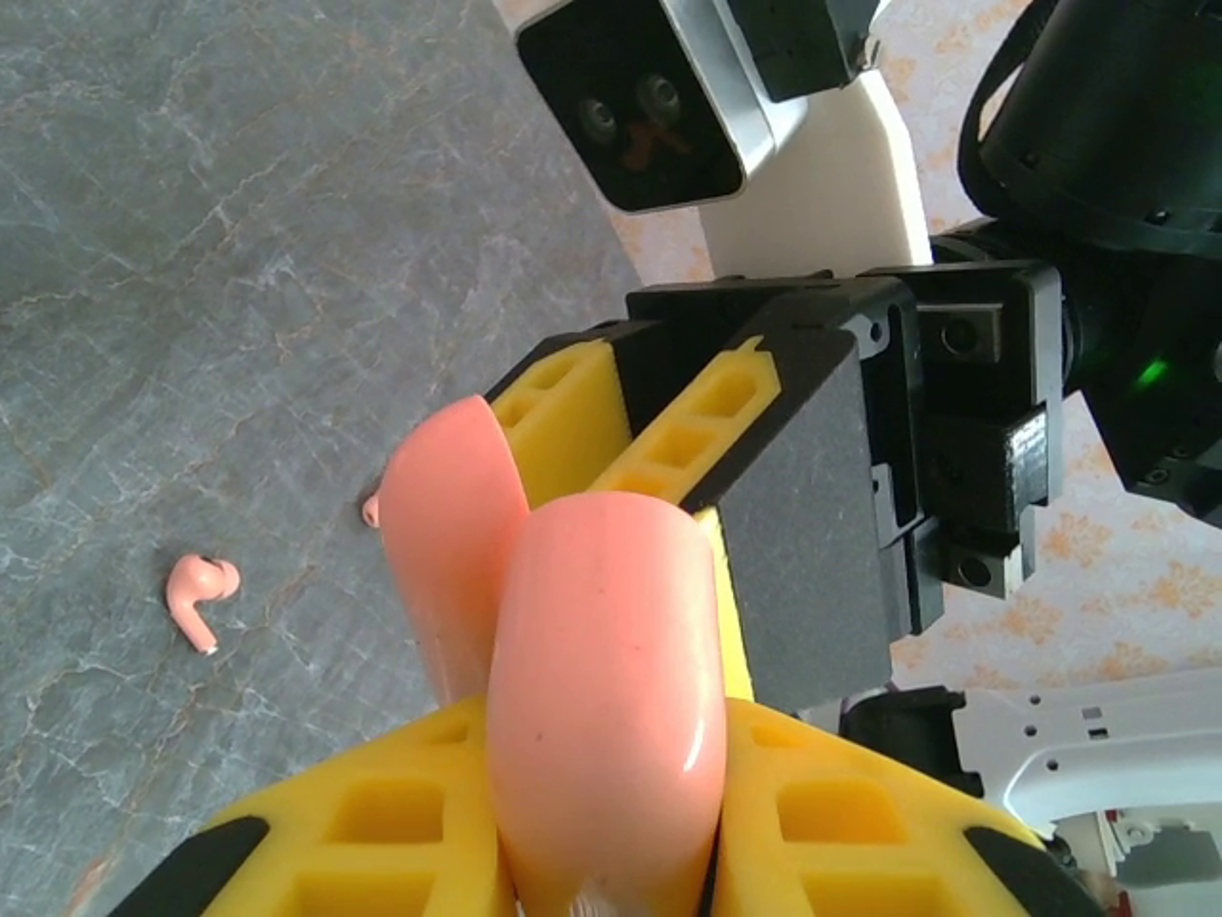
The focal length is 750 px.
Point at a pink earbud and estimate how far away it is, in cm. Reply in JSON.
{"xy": [197, 577], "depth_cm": 24.0}
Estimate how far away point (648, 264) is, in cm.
69.1
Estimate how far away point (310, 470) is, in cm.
30.6
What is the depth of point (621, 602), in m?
0.062
